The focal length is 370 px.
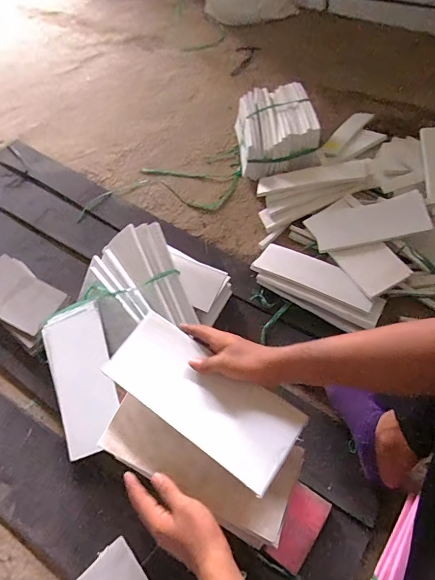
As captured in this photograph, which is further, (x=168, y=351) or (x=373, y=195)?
(x=373, y=195)

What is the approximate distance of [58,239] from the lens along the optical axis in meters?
1.058

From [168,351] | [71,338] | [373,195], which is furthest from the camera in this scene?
[373,195]

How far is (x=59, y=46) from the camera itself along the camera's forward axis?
5.044ft

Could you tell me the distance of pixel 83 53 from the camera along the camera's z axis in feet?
4.997

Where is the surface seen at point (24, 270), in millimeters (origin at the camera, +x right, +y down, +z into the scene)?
(-487, -49, 937)

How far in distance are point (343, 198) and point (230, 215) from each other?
0.299m

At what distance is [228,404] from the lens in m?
0.517

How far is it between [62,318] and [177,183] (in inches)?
20.87

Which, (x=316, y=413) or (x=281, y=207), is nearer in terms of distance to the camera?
(x=316, y=413)

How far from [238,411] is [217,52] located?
1.348 m

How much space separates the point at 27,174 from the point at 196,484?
1.079 m

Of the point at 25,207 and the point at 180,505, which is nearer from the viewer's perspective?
the point at 180,505

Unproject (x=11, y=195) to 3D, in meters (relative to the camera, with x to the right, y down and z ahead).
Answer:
(-0.628, -0.289, 1.135)

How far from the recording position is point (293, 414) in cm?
49.6

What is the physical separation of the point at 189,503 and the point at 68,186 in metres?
0.981

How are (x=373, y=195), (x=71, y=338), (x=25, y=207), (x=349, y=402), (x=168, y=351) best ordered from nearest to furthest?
1. (x=168, y=351)
2. (x=349, y=402)
3. (x=71, y=338)
4. (x=373, y=195)
5. (x=25, y=207)

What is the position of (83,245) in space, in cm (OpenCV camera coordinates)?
(-37.2, -12.4, 103.4)

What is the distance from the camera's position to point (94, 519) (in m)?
0.677

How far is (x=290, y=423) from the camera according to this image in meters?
0.493

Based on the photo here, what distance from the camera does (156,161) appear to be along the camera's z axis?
1.166 metres

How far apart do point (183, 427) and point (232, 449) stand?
2.91 inches

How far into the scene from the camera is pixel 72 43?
1.572 m
